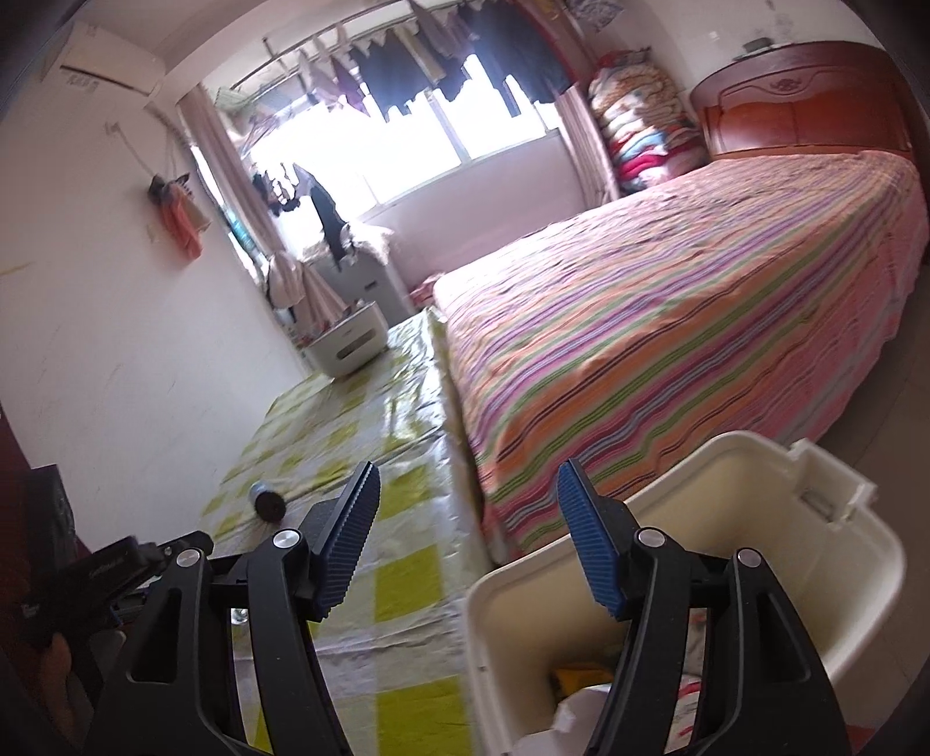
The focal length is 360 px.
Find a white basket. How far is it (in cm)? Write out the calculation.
Location: (349, 340)
Opposite edges: (315, 369), (385, 317)
Span in pixels = √((385 − 315)² + (369 − 317)²) = 87 px
Actual span ≈ 20.9 cm
Distance = focal length × actual span / span in pixels = 360 × 20.9 / 87 = 86.5 cm
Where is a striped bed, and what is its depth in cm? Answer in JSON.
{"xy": [698, 349], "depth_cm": 32.5}
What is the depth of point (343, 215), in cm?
186.7
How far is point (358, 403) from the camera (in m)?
0.620
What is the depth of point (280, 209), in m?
1.692
